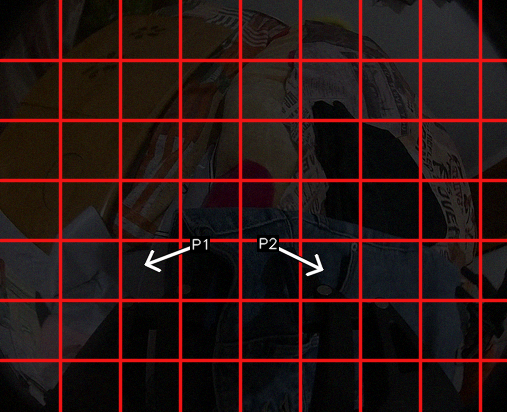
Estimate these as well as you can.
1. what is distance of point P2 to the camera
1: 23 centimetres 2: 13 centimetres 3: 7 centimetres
2
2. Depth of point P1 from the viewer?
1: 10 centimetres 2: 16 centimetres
2
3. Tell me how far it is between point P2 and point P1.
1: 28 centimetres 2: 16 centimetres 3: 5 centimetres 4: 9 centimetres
2
